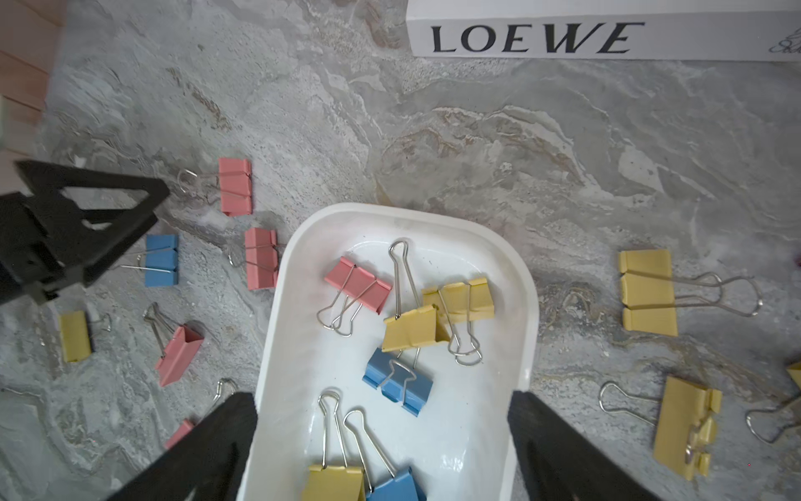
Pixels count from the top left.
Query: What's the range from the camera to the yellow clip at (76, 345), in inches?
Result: 12.2 in
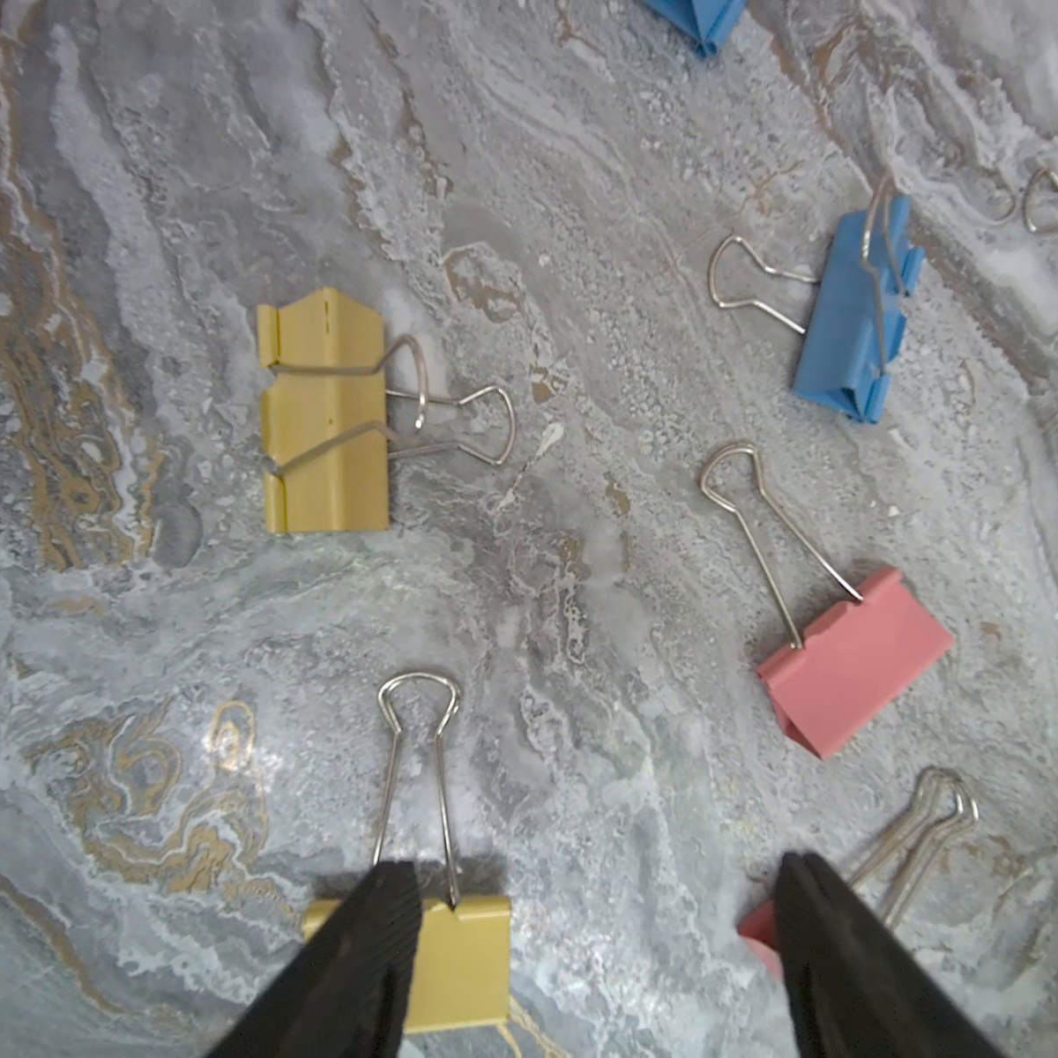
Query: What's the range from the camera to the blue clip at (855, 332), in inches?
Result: 6.2 in
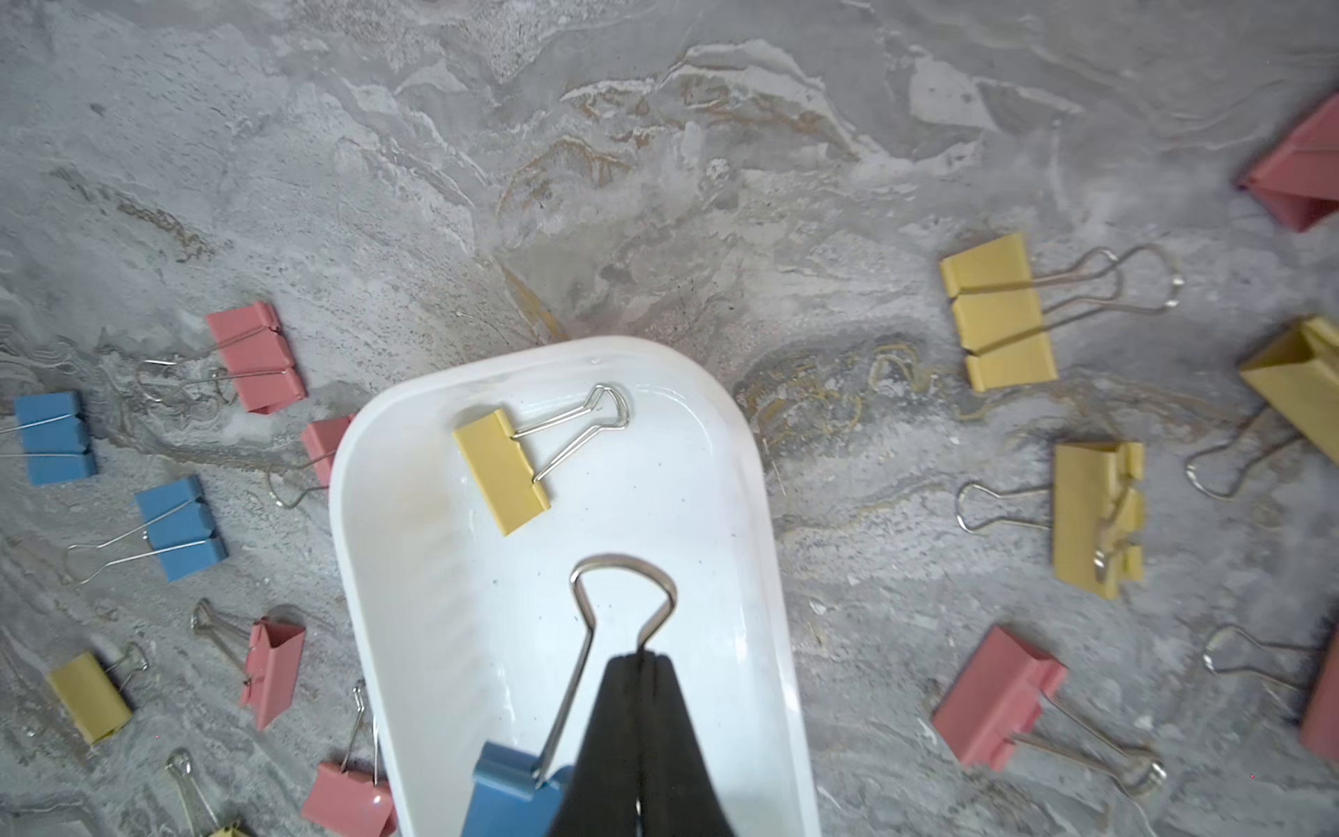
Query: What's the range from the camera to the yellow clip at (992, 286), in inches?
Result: 6.8 in
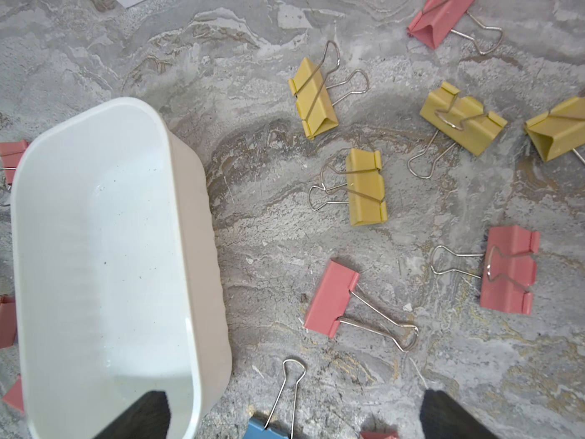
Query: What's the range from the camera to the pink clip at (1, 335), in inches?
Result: 12.1 in
